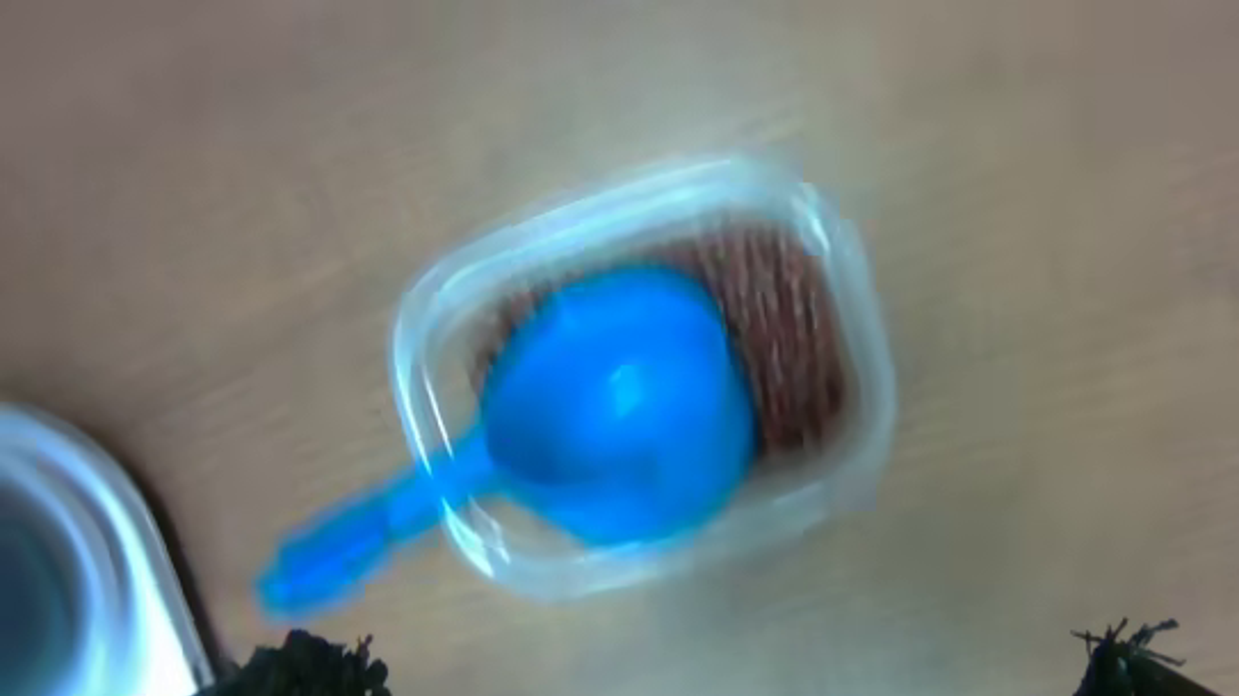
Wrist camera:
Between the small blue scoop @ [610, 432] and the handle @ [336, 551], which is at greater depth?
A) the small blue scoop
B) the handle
A) the small blue scoop
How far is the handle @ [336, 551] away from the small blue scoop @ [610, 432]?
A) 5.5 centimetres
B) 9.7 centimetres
B) 9.7 centimetres
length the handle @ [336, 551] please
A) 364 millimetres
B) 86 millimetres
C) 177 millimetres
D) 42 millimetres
B) 86 millimetres
